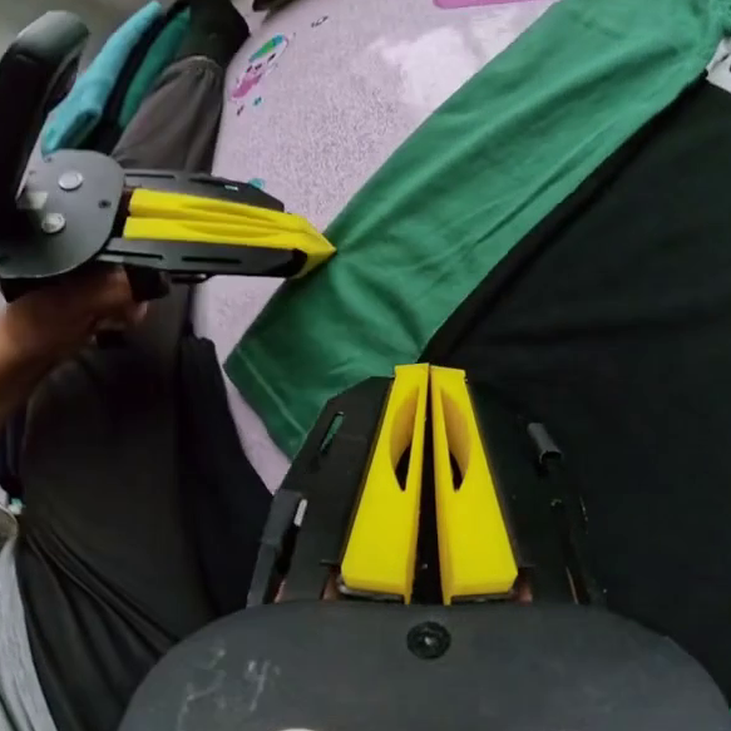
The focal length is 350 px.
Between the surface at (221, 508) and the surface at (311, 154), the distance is 27.1 centimetres.
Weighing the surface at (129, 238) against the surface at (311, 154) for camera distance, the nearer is the surface at (129, 238).
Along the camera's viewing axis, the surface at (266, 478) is 23.1 centimetres out.
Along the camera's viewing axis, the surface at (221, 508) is 22.6 centimetres out.
